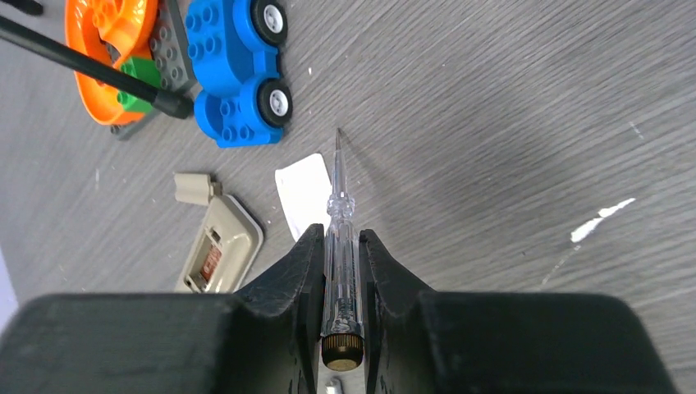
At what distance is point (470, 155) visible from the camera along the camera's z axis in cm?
16.7

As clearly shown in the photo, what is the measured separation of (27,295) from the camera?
0.572m

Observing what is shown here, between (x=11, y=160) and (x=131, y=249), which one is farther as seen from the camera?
(x=11, y=160)

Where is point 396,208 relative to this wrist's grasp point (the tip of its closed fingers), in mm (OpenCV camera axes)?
(28, -12, 41)

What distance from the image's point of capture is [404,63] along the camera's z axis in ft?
0.588

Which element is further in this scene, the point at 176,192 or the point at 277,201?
the point at 176,192

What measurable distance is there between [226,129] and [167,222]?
0.141 m

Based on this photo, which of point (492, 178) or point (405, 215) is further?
point (405, 215)

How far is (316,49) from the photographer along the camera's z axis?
20.7cm

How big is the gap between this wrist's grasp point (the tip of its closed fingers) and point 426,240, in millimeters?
55

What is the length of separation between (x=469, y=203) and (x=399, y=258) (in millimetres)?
49

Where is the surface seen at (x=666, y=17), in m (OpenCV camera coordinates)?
(0.112, -0.064, 0.125)

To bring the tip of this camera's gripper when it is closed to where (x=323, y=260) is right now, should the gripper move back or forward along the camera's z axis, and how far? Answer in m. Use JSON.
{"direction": "back", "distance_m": 0.034}

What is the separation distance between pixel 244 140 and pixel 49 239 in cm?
44.6

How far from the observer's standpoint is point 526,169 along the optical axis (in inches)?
6.10

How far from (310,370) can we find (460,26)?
15.6 cm

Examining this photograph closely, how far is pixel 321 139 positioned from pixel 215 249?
0.122m

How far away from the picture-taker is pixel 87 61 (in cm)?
22.8

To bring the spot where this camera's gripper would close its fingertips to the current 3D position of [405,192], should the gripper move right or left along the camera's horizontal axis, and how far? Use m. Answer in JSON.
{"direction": "right", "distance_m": 0.032}

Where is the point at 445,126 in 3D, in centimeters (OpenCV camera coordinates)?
(4.6, -3.5, 17.2)

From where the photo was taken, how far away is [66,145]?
415 mm

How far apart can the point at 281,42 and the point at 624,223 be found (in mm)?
197

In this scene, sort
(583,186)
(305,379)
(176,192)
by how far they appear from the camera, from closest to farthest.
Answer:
(305,379), (583,186), (176,192)

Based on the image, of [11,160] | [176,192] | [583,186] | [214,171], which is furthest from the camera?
[11,160]

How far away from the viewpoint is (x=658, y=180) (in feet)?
0.430

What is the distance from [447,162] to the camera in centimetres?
17.3

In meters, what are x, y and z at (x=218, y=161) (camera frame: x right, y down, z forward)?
(-0.099, -0.028, 0.267)
